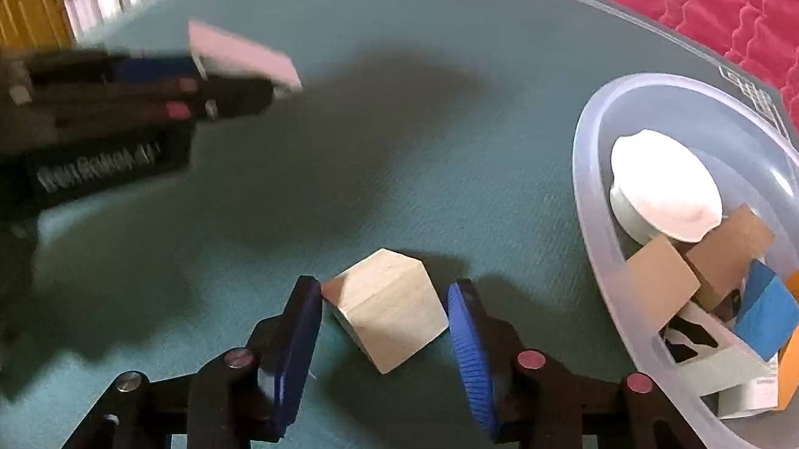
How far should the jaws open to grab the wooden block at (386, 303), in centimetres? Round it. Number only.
3

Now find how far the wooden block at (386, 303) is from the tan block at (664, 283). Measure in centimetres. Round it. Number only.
10

